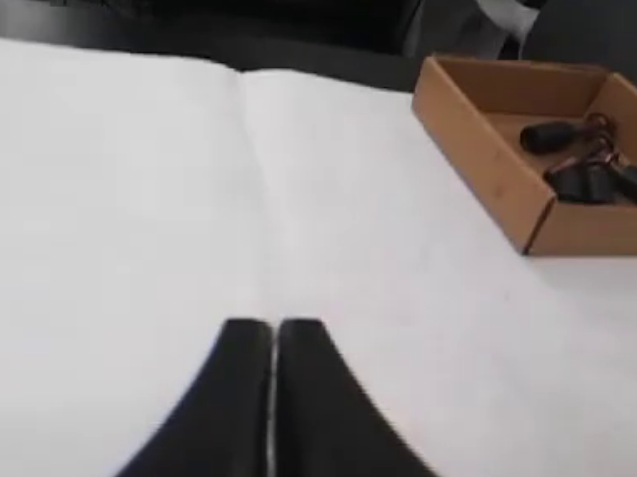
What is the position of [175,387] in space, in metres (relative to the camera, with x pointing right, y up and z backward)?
(-0.053, -0.055, -0.310)

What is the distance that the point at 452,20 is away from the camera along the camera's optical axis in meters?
1.879

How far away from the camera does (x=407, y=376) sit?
34.9cm

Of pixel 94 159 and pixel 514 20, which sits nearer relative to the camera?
pixel 94 159

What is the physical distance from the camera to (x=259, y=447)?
0.307ft

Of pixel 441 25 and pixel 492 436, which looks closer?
pixel 492 436

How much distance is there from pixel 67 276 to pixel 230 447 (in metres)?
0.272

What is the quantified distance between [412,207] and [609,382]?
0.426ft

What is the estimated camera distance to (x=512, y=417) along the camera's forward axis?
348mm

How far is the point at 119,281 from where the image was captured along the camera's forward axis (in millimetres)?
344

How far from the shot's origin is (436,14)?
1977 mm

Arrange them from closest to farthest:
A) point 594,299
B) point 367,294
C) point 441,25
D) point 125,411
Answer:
point 125,411, point 367,294, point 594,299, point 441,25

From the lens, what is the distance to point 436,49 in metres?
1.953

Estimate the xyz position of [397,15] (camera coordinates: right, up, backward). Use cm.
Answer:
(22.1, 61.8, -225.8)

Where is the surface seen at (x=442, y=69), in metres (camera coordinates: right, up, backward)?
(0.081, 0.111, -0.538)

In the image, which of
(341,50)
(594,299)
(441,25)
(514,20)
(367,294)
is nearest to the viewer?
(367,294)

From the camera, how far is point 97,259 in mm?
351

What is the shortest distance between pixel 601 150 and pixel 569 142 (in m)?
0.021

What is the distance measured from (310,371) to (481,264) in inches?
13.25

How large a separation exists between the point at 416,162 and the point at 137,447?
26.4cm

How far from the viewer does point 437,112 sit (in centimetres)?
51.0

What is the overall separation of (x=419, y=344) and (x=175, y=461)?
0.293 m

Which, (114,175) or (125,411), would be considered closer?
(125,411)
